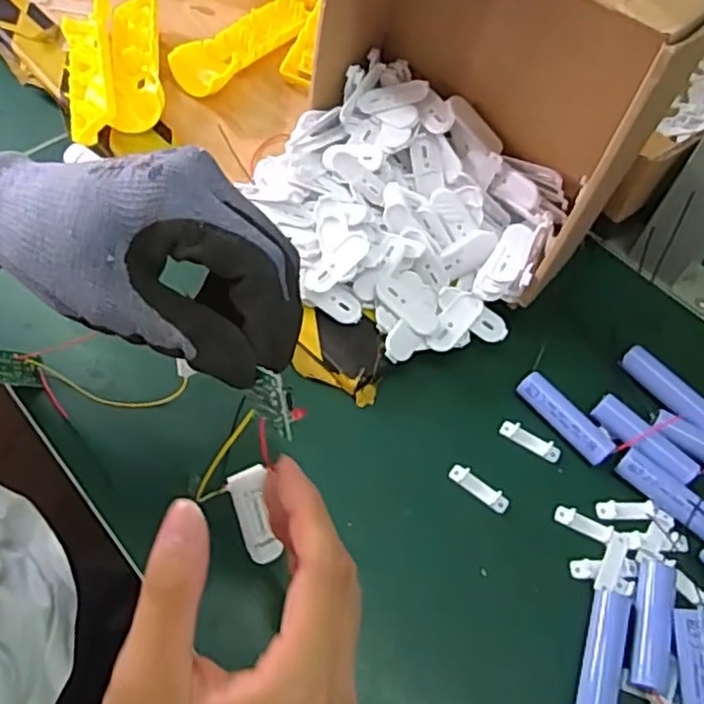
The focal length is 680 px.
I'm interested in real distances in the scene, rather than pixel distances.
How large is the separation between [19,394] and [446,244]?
296 millimetres

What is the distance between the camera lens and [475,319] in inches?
17.72

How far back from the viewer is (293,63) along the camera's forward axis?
1.879 ft

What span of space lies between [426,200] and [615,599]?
0.879 feet

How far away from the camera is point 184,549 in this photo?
9.06 inches

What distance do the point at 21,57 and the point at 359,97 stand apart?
32.2 centimetres

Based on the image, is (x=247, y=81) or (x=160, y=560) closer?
(x=160, y=560)

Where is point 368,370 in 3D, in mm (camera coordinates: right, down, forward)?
(9, 11, 433)

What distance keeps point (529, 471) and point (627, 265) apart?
0.608 ft

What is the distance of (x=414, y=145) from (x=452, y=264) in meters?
0.088

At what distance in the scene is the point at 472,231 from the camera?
459 mm

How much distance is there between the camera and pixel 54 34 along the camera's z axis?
58.4cm

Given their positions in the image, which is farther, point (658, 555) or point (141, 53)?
point (141, 53)

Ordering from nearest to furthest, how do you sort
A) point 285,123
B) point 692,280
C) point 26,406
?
point 26,406 < point 692,280 < point 285,123

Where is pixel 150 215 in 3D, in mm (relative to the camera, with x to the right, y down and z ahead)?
(-71, -48, 234)

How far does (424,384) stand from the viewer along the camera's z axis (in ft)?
1.462

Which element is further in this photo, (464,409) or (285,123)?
(285,123)

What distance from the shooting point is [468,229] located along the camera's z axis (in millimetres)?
460

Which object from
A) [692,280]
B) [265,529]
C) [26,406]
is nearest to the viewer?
[265,529]

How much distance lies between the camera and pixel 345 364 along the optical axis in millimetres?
432

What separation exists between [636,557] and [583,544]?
2.8 cm

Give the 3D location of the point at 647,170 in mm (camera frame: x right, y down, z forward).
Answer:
(183, -114, 439)

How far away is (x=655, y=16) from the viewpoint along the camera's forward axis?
30.7 cm
